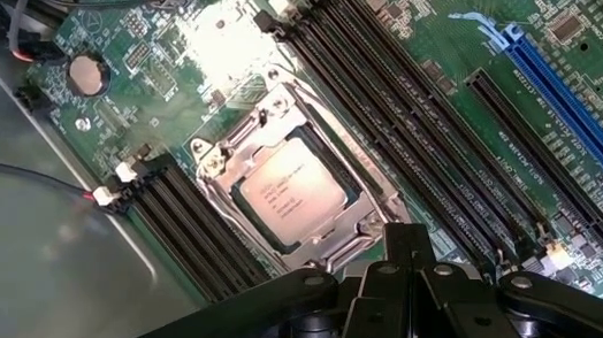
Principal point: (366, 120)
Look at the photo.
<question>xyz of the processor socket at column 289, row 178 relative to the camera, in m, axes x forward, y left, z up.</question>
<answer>(0.207, 0.035, -0.027)</answer>
